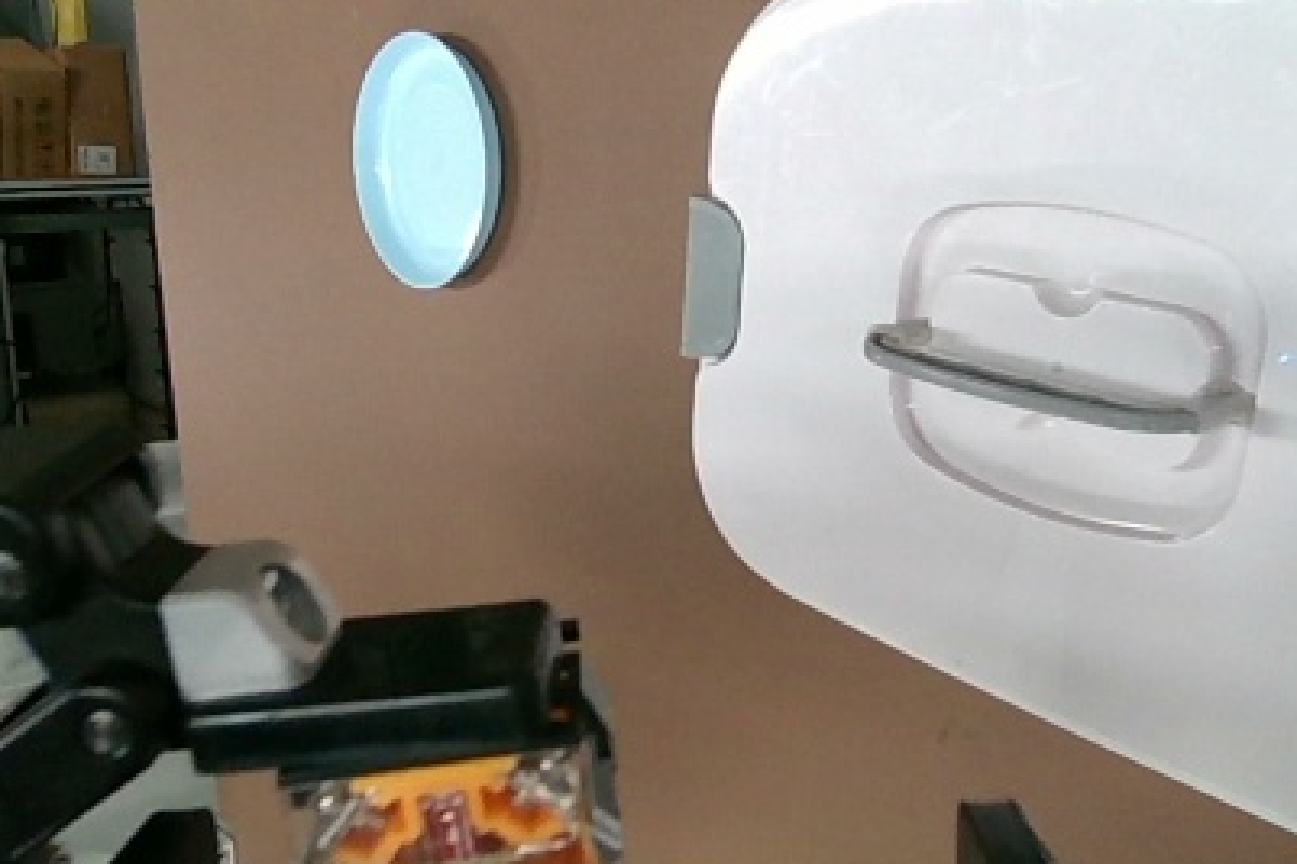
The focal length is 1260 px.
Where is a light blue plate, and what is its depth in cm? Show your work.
Location: (428, 156)
Edges: (426, 33), (426, 286)
Span in the image = 286 - 33 = 253 px
Real span ~ 18.6 cm
Depth = focal length * real span / span in the image = 1260 * 18.6 / 253 = 92.6 cm
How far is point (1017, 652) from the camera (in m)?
0.427
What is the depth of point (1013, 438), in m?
0.412
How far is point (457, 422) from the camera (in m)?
0.961
